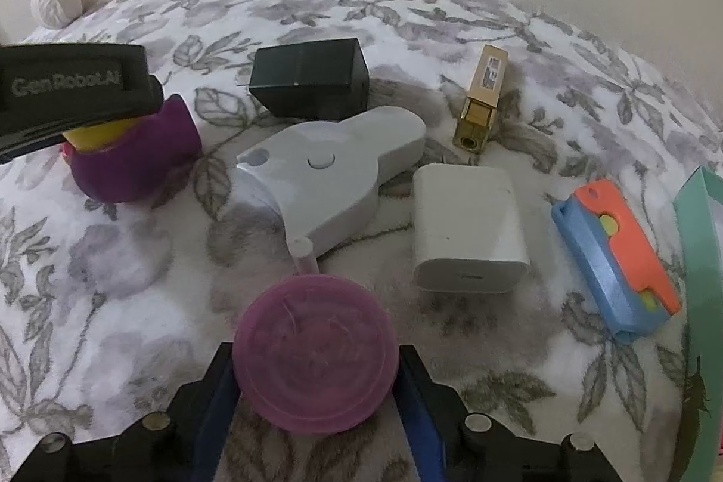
If this image loads line by line from the bottom up, which of the round purple lid or the white charger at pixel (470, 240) appears on screen first?
=> The round purple lid
When a scanner sweeps this picture from top to bottom, does it reach the round purple lid later than the white charger?
=> Yes
From the middle of the image, which direction, right or left, should a sideways sweep go so that it meets the white charger on its way to the border?
=> Right
If the round purple lid were shoved straight toward the white charger, which way would it slide in the camera's view, right or left?
=> Right
